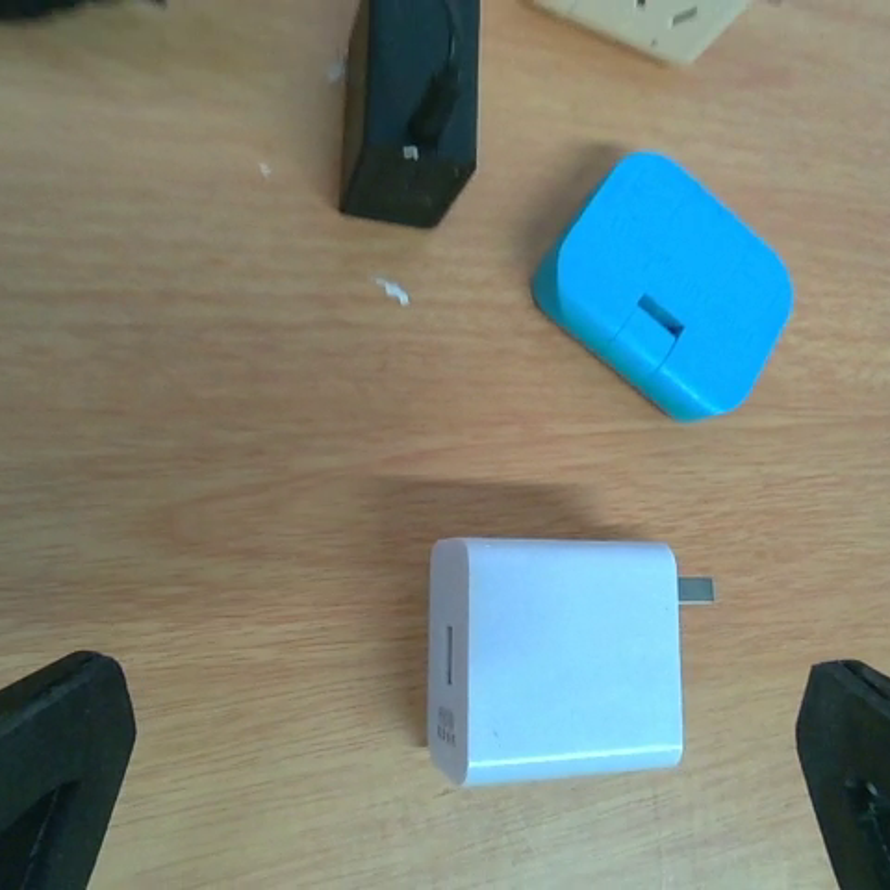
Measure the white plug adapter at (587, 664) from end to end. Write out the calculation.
Physical size ≈ 5.5 cm
Endpoints: (428, 661), (678, 667)
Apparent size = √((678 - 428)² + (667 - 661)²) = 250 px
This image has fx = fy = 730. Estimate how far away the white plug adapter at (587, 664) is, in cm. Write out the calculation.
Distance = focal length × physical size / apparent size = 730 × 5.5 / 250 = 16.1 cm
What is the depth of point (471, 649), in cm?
14.5
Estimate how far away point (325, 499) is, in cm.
16.8
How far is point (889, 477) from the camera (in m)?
0.23
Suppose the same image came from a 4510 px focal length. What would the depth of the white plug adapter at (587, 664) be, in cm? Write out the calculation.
Distance = focal length × physical size / apparent size = 4510 × 5.5 / 250 = 99.2 cm
